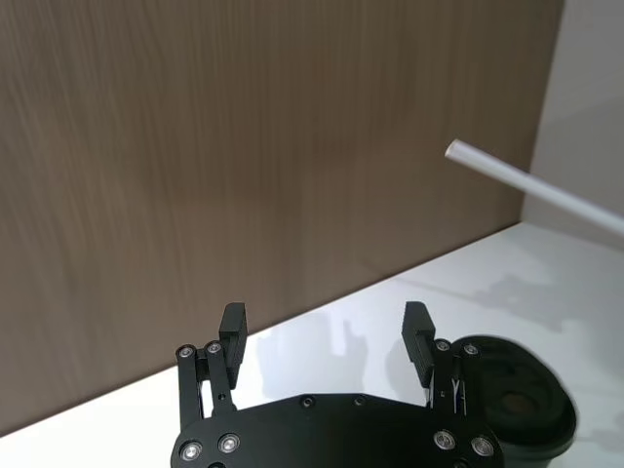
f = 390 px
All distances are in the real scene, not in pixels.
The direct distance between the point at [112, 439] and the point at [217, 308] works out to 149 millimeters.
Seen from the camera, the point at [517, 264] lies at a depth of 511 millimeters.
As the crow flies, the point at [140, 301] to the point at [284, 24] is 290 millimeters.
